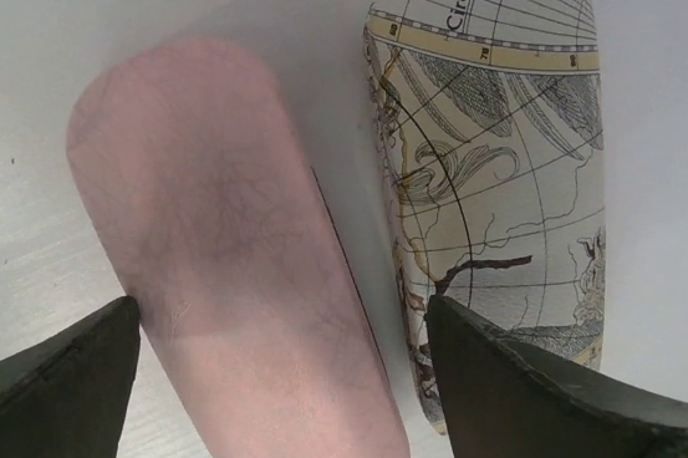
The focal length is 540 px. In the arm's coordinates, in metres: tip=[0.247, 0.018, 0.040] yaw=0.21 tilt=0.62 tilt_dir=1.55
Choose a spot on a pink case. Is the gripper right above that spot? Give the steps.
Pink case: at (232, 255)
Where the gripper would land: (282, 310)
Gap right in the picture ≈ -0.013 m
Gap up in the picture ≈ 0.016 m
Picture right, in the arm's axes = (cos(yaw), sin(yaw)) = (cos(0.21), sin(0.21)) = (0.978, 0.208)
Picture up, in the arm's axes = (-sin(yaw), cos(yaw)) = (-0.208, 0.978)
Move = gap right * picture right + gap up * picture up = -0.013 * (0.978, 0.208) + 0.016 * (-0.208, 0.978) = (-0.016, 0.013) m
New position = tip + move = (0.247, 0.018) + (-0.016, 0.013) = (0.231, 0.031) m
Length of the move = sqrt((-0.016)^2 + 0.013^2) = 0.021 m
Lined up (within 0.02 m)? 0.021 >= 0.02, so no
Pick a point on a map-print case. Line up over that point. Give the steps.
Map-print case: at (504, 169)
Where the gripper would land: (282, 310)
Gap right in the picture ≈ 0.059 m
Gap up in the picture ≈ 0.038 m
Picture right, in the arm's axes = (cos(yaw), sin(yaw)) = (cos(0.21), sin(0.21)) = (0.978, 0.208)
Picture up, in the arm's axes = (-sin(yaw), cos(yaw)) = (-0.208, 0.978)
Move = gap right * picture right + gap up * picture up = 0.059 * (0.978, 0.208) + 0.038 * (-0.208, 0.978) = (0.050, 0.049) m
New position = tip + move = (0.247, 0.018) + (0.050, 0.049) = (0.297, 0.067) m
Length of the move = sqrt(0.050^2 + 0.049^2) = 0.070 m
Lined up before moving (within 0.02 m)? 0.070 >= 0.02, so no
